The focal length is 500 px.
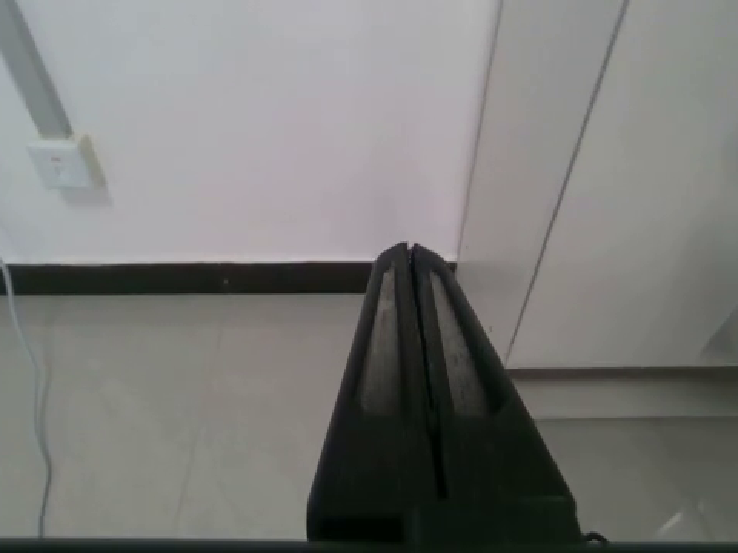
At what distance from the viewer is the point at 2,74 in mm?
514

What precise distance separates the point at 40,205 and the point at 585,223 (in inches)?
24.24

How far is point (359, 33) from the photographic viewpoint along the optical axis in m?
0.51

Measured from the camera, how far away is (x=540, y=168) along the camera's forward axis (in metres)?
0.40

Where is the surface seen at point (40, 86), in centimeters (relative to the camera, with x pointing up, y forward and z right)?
(19.6, 51.4, -33.9)

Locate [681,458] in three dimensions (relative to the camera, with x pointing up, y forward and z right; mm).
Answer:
(-219, 592, 377)

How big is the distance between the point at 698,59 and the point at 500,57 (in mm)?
203

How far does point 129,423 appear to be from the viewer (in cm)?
59.2

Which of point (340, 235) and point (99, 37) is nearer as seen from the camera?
point (99, 37)

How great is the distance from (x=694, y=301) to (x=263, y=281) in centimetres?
50.6

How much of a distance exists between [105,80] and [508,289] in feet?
1.54

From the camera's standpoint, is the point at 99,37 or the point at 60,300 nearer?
the point at 99,37

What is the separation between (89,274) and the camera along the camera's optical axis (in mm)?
672

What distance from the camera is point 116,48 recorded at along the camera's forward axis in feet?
1.66

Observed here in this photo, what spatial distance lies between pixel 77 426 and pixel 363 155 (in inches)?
18.38

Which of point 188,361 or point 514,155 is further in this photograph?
point 188,361

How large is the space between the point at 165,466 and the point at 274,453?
0.401ft

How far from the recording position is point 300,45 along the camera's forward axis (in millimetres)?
511

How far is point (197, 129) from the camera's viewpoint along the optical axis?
0.56m

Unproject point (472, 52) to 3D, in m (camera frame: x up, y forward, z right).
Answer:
(0.232, 0.520, 0.108)

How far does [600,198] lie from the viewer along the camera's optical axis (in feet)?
1.25
